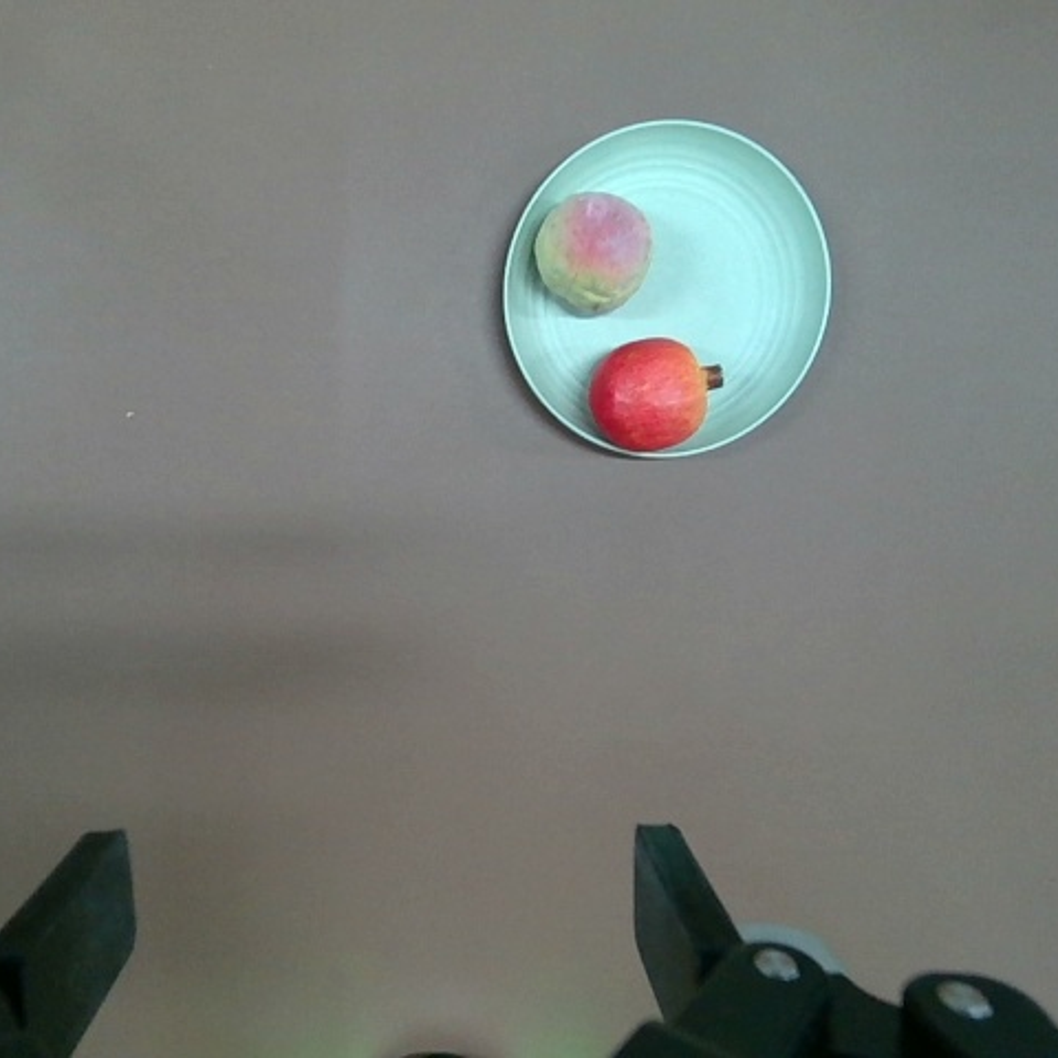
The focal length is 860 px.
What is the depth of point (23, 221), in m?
0.595
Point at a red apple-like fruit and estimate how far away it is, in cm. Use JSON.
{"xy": [649, 397], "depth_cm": 54.8}
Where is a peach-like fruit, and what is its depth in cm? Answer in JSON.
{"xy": [596, 247], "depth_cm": 53.3}
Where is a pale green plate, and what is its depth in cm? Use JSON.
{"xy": [765, 221], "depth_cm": 58.4}
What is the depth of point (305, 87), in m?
0.581
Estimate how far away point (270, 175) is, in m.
0.590
